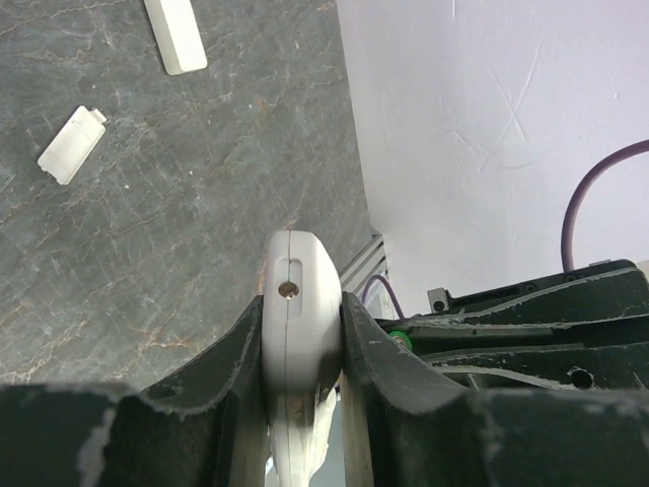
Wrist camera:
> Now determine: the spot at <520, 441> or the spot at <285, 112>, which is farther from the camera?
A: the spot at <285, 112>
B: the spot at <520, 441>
A: the spot at <285, 112>
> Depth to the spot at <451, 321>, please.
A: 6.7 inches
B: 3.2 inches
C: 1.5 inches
A: 6.7 inches
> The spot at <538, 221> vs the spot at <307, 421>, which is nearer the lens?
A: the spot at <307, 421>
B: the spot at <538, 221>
A: the spot at <307, 421>
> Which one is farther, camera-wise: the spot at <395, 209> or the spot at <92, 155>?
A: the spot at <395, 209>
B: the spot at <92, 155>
A: the spot at <395, 209>
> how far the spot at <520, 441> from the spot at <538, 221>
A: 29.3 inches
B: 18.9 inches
A: 29.3 inches
